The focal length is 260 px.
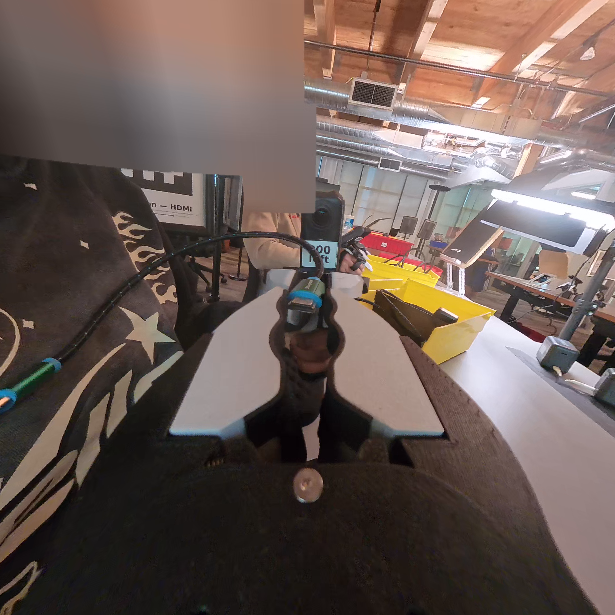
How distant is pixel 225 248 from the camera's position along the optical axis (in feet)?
13.33

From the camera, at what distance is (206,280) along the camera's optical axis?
2.71 metres

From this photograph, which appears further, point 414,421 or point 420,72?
point 420,72

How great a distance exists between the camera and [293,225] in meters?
1.03

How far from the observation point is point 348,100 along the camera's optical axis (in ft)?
13.34

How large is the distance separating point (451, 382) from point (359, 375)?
0.03 m

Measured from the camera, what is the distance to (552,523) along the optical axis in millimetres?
240

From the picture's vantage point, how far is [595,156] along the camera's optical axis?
370.4 centimetres

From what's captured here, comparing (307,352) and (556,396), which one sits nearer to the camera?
(307,352)

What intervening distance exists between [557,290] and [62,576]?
328.5 cm

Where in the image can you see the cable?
[199,241]

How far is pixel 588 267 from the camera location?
3.10 metres

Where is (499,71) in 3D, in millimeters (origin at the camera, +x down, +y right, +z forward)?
(-3227, 2631, 3529)

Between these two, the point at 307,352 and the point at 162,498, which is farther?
the point at 307,352

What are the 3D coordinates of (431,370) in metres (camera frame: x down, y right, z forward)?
(0.020, 0.039, 0.081)

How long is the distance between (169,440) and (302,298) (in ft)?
0.30

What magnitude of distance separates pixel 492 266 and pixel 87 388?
5.03m

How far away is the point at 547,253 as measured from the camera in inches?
93.05
